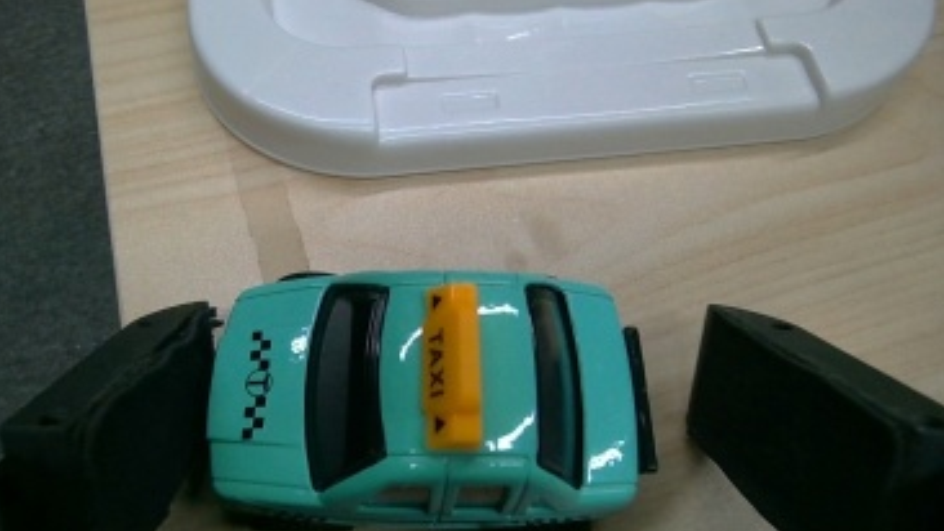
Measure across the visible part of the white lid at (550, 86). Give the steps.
Physical size ≈ 14.5 cm
Opposite edges: (202, 86), (888, 86)
Apparent size = 888 − 202 = 686 px
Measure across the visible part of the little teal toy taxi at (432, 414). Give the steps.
Physical size ≈ 3.6 cm
Opposite edges: (432, 271), (432, 527)
Apparent size = 527 − 271 = 256 px
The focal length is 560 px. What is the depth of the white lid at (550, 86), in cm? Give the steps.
Depth = focal length × physical size ÷ apparent size = 560 × 14.5 ÷ 686 = 11.8 cm
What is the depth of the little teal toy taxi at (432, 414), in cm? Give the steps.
Depth = focal length × physical size ÷ apparent size = 560 × 3.6 ÷ 256 = 7.9 cm
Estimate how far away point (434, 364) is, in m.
0.072
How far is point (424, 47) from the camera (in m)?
0.119
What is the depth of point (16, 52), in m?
0.944
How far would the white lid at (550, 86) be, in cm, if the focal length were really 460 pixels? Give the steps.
Depth = focal length × physical size ÷ apparent size = 460 × 14.5 ÷ 686 = 9.7 cm
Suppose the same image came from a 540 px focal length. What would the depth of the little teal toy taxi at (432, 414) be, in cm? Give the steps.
Depth = focal length × physical size ÷ apparent size = 540 × 3.6 ÷ 256 = 7.6 cm
